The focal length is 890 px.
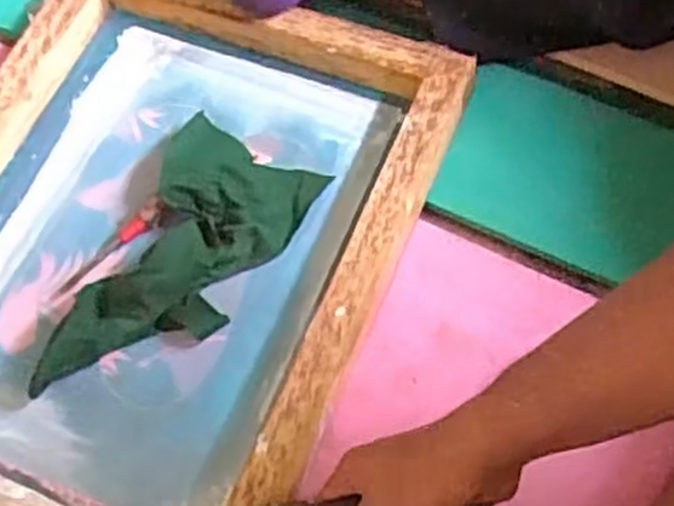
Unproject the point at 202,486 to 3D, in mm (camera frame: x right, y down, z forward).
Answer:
(-92, 160, 615)

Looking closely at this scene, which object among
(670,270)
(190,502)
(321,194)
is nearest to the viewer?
(670,270)

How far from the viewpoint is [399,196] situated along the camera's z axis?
0.661 metres

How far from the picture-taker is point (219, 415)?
0.639m

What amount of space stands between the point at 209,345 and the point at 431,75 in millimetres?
271

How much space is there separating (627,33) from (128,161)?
0.414 metres

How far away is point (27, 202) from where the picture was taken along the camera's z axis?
28.63 inches

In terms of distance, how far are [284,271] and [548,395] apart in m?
0.260

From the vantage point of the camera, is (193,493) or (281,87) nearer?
(193,493)

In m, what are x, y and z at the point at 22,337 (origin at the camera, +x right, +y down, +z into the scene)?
(-0.235, 0.063, 0.678)

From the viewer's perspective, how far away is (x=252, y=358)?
25.72 inches

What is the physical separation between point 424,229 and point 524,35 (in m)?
0.183

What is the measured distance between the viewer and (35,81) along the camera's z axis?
0.740 meters

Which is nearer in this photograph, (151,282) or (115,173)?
(151,282)

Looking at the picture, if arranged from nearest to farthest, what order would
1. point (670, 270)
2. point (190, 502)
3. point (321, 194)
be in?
1. point (670, 270)
2. point (190, 502)
3. point (321, 194)

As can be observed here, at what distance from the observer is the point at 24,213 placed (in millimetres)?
725

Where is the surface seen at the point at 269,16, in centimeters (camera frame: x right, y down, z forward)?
(-5.6, -19.5, 73.9)

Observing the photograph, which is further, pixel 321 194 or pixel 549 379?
pixel 321 194

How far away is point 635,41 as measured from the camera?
0.695 meters

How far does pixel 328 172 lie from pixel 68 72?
0.779 feet

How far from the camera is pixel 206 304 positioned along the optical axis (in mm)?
668

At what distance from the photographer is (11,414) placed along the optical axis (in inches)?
25.43

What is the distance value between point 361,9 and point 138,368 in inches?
13.30
